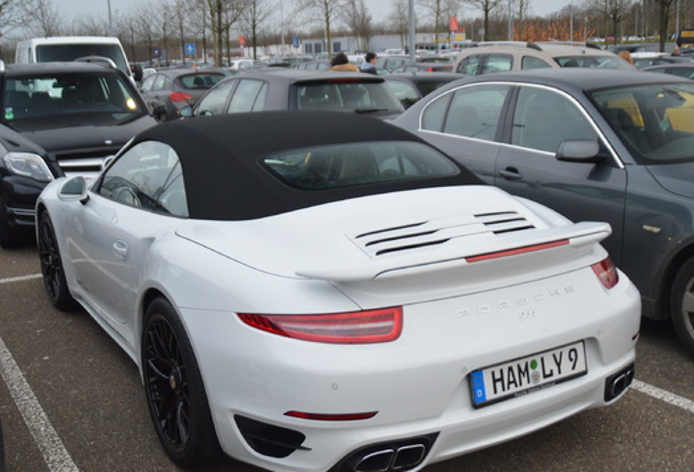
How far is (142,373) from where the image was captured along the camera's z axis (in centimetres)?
341

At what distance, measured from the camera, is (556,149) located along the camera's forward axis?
5090 mm

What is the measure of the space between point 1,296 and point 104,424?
2676 millimetres

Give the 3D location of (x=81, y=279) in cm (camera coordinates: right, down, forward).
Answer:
(-159, 26, 464)

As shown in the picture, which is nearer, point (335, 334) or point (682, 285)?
point (335, 334)

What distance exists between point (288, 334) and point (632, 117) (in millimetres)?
3251

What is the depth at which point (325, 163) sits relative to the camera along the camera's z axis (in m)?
3.47

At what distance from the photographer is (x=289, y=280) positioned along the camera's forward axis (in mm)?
2660

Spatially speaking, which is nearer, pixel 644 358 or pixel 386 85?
pixel 644 358

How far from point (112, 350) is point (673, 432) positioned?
3099 millimetres

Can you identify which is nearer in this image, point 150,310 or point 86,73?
point 150,310

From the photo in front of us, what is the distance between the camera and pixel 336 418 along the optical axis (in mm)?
2477

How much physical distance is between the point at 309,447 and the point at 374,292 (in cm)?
56

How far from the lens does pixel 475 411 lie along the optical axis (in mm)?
2599

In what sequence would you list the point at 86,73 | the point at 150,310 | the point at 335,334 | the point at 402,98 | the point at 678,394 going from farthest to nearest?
the point at 402,98, the point at 86,73, the point at 678,394, the point at 150,310, the point at 335,334

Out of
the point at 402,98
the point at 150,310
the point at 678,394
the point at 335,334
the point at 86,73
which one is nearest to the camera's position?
the point at 335,334

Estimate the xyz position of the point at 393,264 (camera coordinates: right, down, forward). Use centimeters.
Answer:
(15, 9, 248)

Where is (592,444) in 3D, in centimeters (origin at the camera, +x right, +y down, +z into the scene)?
(105, 89, 327)

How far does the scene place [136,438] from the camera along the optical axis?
3491 mm

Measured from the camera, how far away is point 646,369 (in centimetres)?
412

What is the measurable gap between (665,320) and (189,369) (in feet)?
10.5

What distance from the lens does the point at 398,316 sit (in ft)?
8.33

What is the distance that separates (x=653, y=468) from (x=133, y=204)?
2673mm
